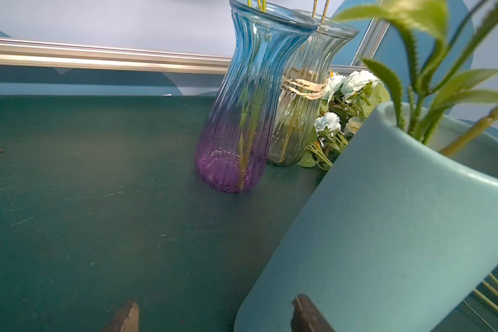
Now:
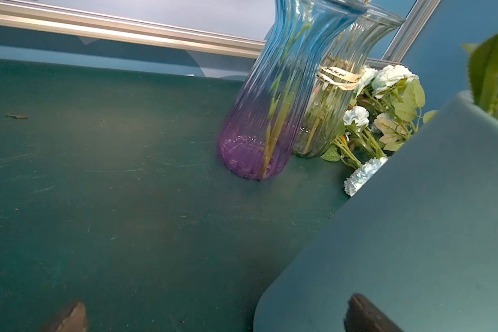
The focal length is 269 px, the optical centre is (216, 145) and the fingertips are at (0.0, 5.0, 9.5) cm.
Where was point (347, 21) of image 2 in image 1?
[300, 39]
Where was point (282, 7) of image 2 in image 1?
[240, 30]
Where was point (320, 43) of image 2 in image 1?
[279, 59]
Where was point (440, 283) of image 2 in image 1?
[373, 276]
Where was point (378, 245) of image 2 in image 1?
[322, 246]
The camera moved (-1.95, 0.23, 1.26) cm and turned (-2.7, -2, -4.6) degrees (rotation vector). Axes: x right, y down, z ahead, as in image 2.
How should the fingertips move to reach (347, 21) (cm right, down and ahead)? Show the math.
Match in image 1: (300, 39)
Lens distortion: small
Without the rotation = (300, 39) rotated by (2.7, 2, 4.6) degrees = (321, 30)
Disparity in x = 321 - 347 = -26 px
Pixels from centre = 321 - 216 = 105 px
Depth = (focal length · move right - pixels from centre · move ahead) / disparity = (269 · (-1.95) - 105 · 1.26) / (-26) = (-524.55 - 132.3) / (-26) = -656.85 / (-26) = 25.3 cm
Right of the camera ≈ 12.4 cm
Down from the camera ≈ -10.9 cm
Offset = (right, down, depth) - fingertips = (12.4, -10.9, 25.3) - (0.0, 5.0, 9.5) = (12.4, -15.9, 15.8) cm
Between the fingers? no
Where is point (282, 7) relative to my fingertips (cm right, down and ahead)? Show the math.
Match in image 1: (240, 30)
Lens distortion: small
Without the rotation = (240, 30) rotated by (2.7, 2, 4.6) degrees = (260, 17)
Disparity in x = 260 - 282 = -22 px
Pixels from centre = 260 - 216 = 44 px
Depth = (focal length · move right - pixels from centre · move ahead) / disparity = (269 · (-1.95) - 44 · 1.26) / (-22) = (-524.55 - 55.44) / (-22) = -579.99 / (-22) = 26.4 cm
Right of the camera ≈ 6.5 cm
Down from the camera ≈ -12.7 cm
Offset = (right, down, depth) - fingertips = (6.5, -12.7, 26.4) - (0.0, 5.0, 9.5) = (6.5, -17.7, 16.9) cm
Between the fingers? no
